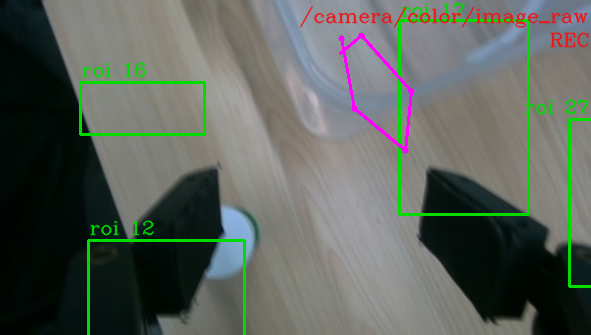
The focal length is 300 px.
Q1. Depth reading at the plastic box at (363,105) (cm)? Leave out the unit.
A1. 14.2

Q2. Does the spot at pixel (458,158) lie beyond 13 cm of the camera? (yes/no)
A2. yes

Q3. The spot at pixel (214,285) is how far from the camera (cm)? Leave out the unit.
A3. 21.8

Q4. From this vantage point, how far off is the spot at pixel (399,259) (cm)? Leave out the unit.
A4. 22.7

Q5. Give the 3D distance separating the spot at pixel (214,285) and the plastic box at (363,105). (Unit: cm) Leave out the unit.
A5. 16.5

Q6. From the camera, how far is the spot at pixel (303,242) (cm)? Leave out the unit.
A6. 22.5

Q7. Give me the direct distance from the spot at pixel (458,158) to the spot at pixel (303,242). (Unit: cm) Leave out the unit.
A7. 13.9

